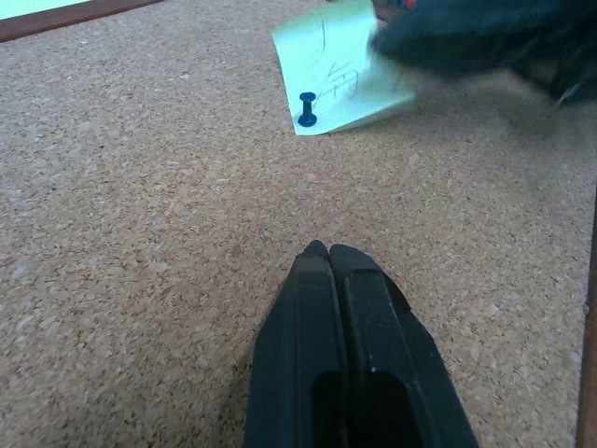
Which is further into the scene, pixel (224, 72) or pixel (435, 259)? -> Pixel (224, 72)
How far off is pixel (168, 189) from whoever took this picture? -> 12.2 centimetres
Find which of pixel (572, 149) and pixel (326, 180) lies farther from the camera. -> Pixel (572, 149)
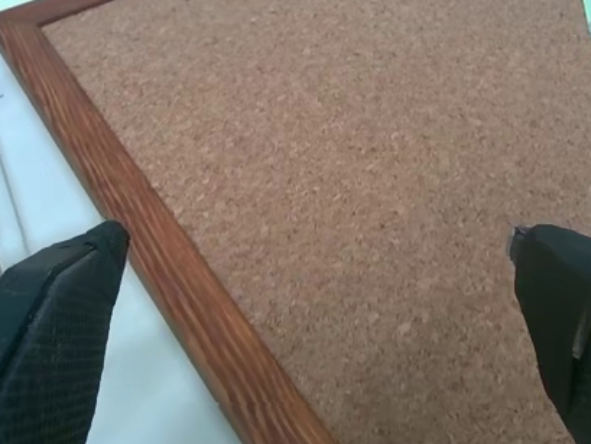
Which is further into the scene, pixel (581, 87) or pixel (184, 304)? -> Pixel (581, 87)
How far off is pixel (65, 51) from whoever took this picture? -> 23.9 centimetres
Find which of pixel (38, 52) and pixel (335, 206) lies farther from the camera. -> Pixel (38, 52)
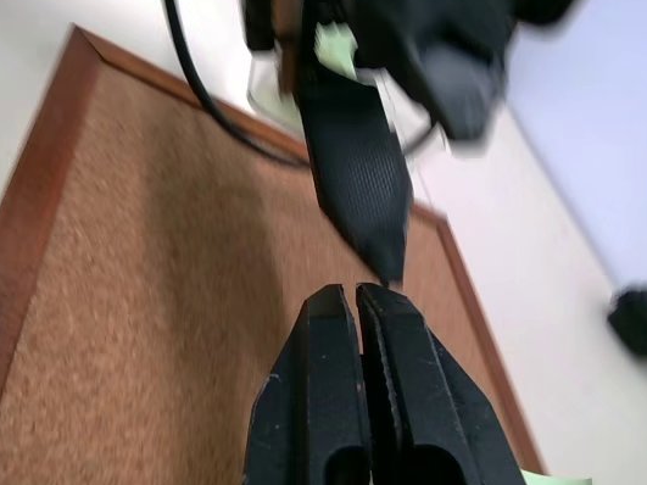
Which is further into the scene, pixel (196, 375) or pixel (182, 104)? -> Pixel (182, 104)
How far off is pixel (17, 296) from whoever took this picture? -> 13.9 centimetres
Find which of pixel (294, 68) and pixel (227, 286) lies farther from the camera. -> Pixel (227, 286)
